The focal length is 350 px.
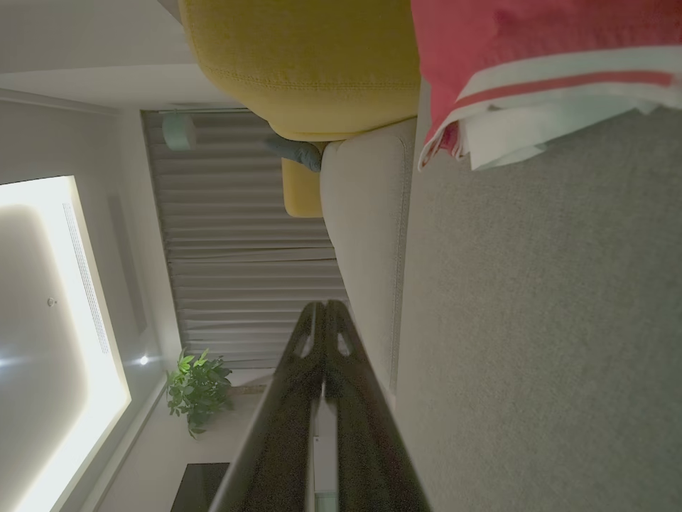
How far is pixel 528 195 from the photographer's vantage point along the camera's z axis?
185 mm

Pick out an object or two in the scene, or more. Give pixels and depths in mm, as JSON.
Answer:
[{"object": "garment", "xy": [576, 56], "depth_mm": 108}]

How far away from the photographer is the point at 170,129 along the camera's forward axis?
3.033 m

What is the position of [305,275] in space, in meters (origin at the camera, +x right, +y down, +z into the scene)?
(-0.419, 0.230, 4.044)

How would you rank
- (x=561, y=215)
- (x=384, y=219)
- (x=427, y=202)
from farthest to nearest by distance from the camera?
(x=384, y=219) > (x=427, y=202) > (x=561, y=215)

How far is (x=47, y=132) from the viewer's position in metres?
2.500

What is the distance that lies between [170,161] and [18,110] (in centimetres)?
143.0

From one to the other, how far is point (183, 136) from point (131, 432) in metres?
2.912

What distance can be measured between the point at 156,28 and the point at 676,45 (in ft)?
6.642

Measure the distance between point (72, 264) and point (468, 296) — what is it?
3.324 m

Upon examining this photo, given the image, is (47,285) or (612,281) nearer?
(612,281)

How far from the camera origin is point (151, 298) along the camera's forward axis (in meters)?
3.945

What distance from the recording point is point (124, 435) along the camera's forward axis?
10.479 ft

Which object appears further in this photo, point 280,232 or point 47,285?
point 280,232

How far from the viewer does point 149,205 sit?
144.11 inches

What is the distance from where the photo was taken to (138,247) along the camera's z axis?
3.770 metres

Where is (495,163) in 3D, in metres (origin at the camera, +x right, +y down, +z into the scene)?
(0.073, -0.044, 0.175)

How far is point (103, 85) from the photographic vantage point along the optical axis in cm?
207.8
